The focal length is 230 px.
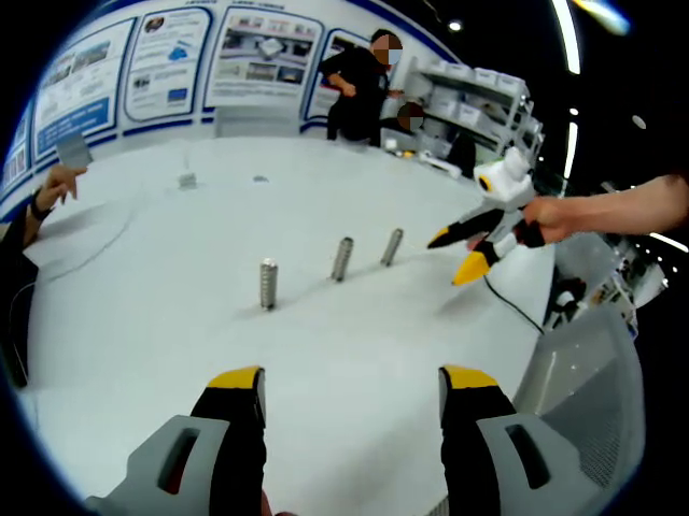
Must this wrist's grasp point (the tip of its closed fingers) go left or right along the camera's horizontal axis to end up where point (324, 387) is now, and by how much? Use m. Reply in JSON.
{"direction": "left", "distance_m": 0.023}

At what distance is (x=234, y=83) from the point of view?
4.263 ft

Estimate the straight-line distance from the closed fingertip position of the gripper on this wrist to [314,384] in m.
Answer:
0.076

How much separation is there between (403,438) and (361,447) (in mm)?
37

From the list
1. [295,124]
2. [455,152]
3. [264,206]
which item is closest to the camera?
[264,206]

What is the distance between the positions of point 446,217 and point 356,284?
415 millimetres

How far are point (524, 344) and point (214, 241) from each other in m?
0.482

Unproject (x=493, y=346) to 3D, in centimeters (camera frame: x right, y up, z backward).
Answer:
(19.4, -11.2, -24.7)

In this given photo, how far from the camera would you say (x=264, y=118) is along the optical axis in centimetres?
85.1

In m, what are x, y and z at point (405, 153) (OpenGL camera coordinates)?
(0.329, 0.638, -1.185)

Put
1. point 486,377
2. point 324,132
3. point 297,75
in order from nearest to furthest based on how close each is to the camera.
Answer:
point 486,377 < point 297,75 < point 324,132

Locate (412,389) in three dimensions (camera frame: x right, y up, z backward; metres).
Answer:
(0.060, -0.118, -0.184)

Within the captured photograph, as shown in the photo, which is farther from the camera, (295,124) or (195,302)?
(295,124)

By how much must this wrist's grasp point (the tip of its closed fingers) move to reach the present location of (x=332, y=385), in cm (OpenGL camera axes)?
(-1.7, -4.5, -5.8)

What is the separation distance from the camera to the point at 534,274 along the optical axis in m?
0.481

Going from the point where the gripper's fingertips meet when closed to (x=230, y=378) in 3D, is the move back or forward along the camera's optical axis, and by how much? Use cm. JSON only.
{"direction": "back", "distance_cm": 3.6}

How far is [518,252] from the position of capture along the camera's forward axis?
57.1cm

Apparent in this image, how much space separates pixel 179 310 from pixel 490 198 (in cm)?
40.2

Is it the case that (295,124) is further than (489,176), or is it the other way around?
(295,124)

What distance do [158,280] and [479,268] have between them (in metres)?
0.391

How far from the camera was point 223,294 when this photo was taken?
8.42 inches

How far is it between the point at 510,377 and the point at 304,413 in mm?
250

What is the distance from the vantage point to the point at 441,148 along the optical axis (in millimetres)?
2164

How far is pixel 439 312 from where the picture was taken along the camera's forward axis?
276 mm

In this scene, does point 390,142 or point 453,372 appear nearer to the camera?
point 453,372

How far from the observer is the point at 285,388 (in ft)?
0.526

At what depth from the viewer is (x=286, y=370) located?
17.3cm
